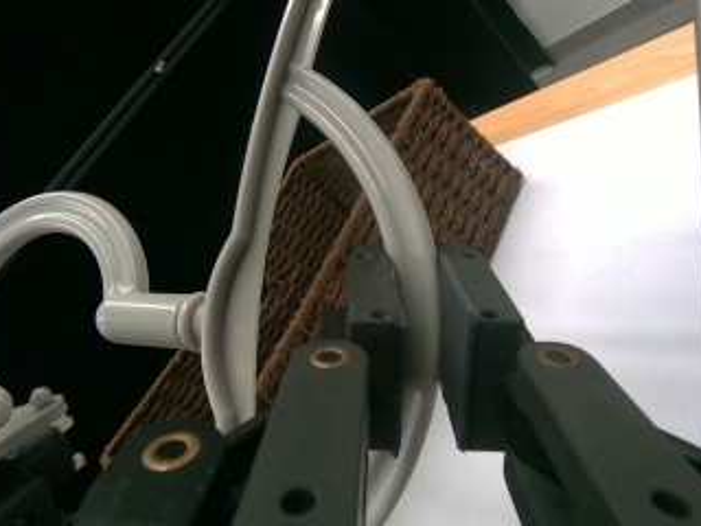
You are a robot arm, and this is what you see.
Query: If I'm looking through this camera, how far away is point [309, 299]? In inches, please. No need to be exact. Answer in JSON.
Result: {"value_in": 12}
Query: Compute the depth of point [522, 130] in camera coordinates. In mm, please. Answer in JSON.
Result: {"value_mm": 469}
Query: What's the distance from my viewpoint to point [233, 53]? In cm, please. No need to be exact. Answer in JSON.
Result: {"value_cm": 89}
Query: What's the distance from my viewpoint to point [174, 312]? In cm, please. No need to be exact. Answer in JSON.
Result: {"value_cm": 9}
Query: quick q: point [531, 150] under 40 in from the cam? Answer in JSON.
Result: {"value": true}
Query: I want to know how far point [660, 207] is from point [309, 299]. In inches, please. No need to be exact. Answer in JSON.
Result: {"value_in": 9}
